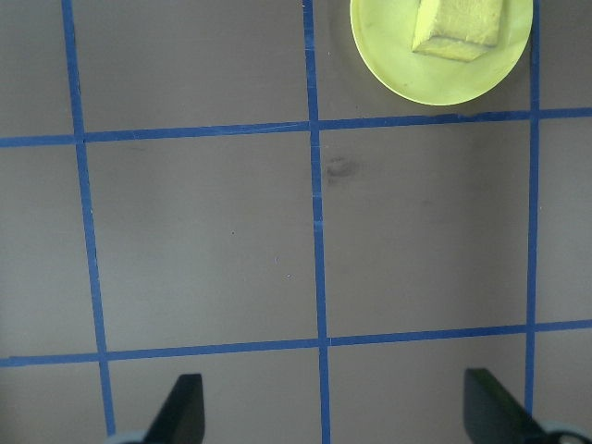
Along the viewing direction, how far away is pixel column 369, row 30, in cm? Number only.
43.4

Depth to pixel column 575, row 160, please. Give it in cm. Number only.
46.5

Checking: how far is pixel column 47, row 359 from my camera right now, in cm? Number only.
47.3

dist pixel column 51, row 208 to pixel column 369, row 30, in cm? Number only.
38.0

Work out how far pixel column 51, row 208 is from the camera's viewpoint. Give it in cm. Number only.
45.1

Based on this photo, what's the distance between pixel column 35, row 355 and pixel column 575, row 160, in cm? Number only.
63.1

